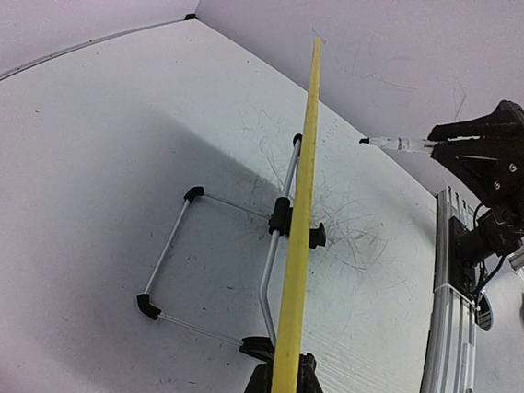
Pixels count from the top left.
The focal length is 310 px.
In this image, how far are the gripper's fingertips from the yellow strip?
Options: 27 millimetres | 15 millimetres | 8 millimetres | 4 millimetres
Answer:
27 millimetres
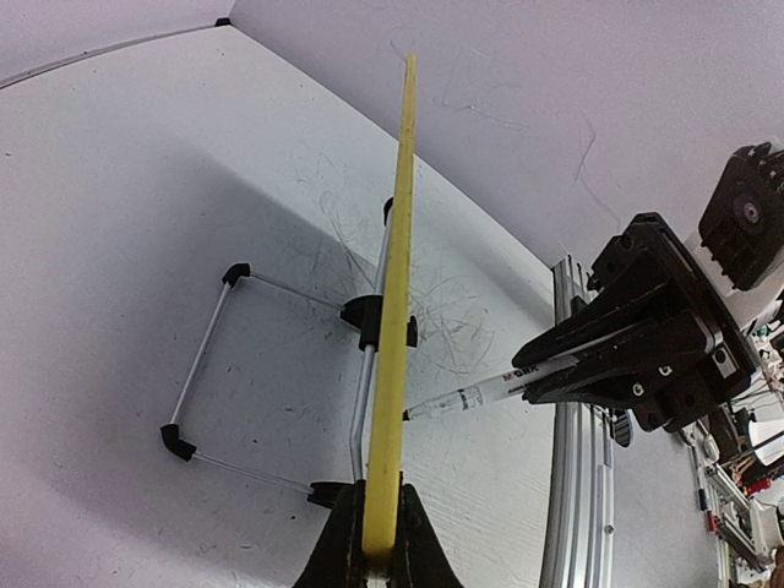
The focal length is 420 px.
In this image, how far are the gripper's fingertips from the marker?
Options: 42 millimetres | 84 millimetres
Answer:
84 millimetres
